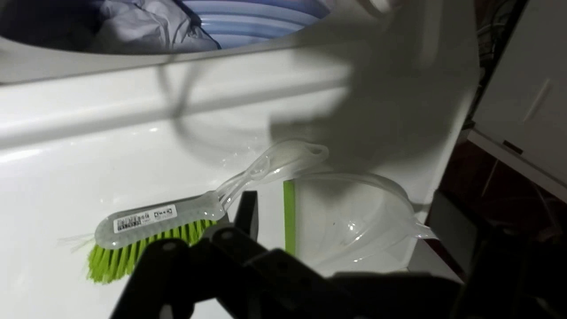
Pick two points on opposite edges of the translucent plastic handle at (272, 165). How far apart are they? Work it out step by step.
True size ≈ 12.4 cm
Edge pixels: (217, 193), (316, 144)
Apparent size = sqrt((316 - 217)^2 + (193 - 144)^2) = 110 px
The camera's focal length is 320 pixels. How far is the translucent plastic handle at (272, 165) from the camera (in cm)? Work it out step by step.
Depth = focal length * true size / apparent size = 320 * 12.4 / 110 = 36.1 cm
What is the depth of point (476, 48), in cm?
39.7
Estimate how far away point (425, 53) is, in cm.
37.7
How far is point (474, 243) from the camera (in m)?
0.13
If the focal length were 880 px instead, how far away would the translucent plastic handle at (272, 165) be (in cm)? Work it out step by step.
Depth = focal length * true size / apparent size = 880 * 12.4 / 110 = 99.2 cm
